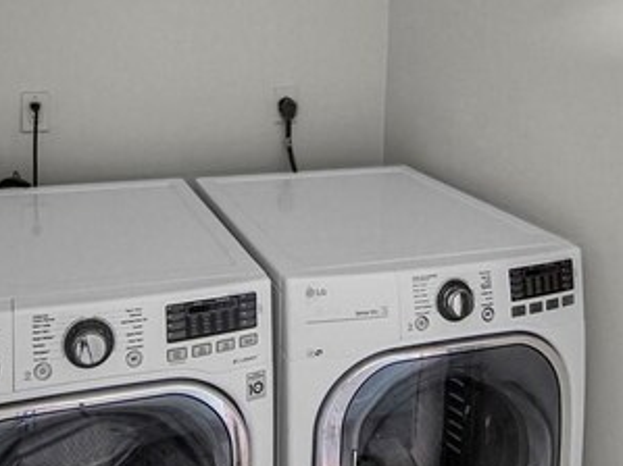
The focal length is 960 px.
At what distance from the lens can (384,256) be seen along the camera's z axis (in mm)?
1813

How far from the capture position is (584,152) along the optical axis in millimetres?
1944

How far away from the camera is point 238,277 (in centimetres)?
171

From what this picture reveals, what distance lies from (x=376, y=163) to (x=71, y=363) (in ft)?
5.01

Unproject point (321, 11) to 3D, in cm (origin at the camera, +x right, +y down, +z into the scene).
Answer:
(3, -64, 279)

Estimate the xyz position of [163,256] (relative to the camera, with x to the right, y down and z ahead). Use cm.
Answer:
(-27, 5, 184)

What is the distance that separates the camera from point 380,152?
115 inches

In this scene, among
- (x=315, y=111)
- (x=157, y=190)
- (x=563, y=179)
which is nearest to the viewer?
(x=563, y=179)

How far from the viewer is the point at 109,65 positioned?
2.61m

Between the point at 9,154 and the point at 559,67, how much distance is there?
4.64 ft

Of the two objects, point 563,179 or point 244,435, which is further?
point 563,179

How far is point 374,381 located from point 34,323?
59 centimetres

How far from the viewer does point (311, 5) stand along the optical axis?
277 centimetres

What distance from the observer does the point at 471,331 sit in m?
1.77

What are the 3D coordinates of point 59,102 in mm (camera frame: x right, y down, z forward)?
(-645, -335, 2590)

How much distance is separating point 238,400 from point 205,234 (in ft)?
1.45

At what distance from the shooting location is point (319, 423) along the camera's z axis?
5.61 feet

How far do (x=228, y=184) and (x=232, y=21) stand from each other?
519mm

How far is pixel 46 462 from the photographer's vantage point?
1.65 meters

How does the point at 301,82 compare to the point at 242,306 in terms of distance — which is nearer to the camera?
the point at 242,306

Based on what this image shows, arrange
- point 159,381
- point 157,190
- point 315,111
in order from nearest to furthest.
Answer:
point 159,381, point 157,190, point 315,111

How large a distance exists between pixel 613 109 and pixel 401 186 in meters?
0.71

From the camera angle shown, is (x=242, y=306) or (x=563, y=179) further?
(x=563, y=179)
